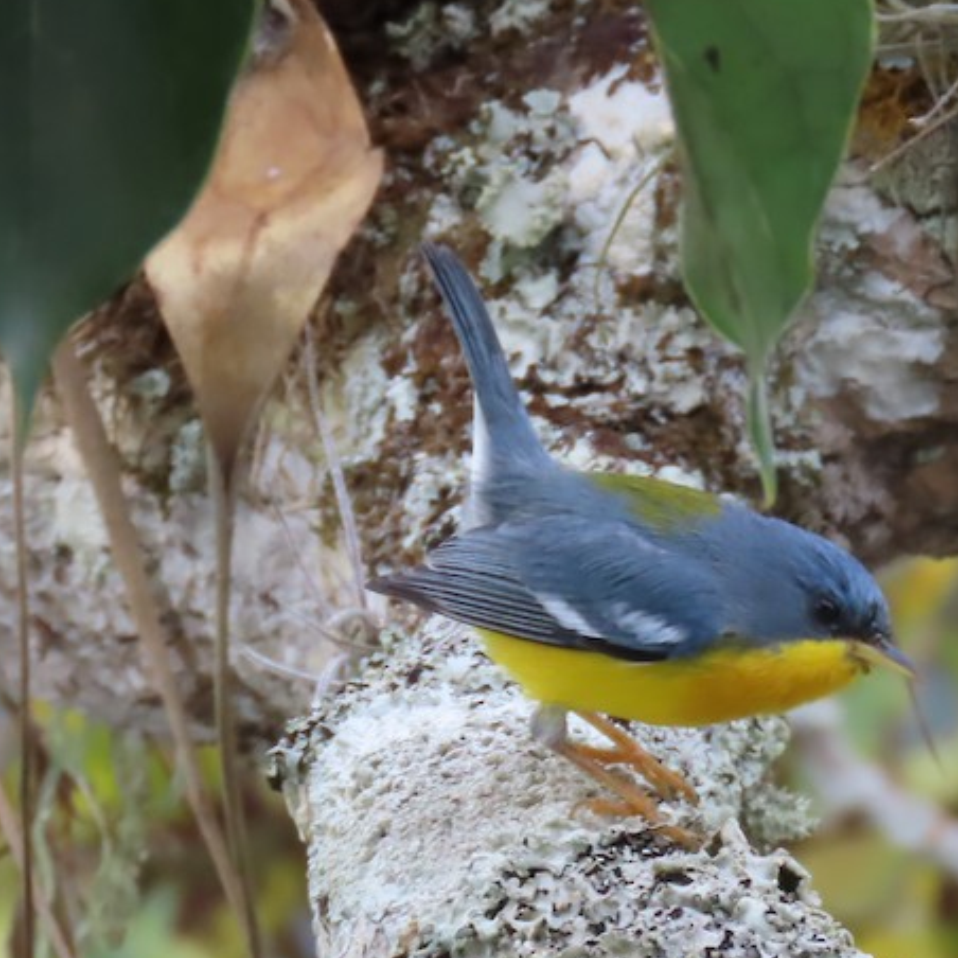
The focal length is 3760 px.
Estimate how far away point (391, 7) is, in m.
0.623
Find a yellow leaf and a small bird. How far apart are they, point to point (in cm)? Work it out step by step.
Yellow leaf: at (268, 221), depth ≈ 56.7 cm
Small bird: at (634, 583), depth ≈ 56.9 cm
Gap in the image plane ≈ 7.8 cm
Depth gap = 56.9 - 56.7 = 0.2 cm
Total distance = √(gap in the image plane² + depth gap²) = √(7.8² + 0.2²) = 7.8 cm
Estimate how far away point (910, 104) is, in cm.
59.1
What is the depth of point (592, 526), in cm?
56.6
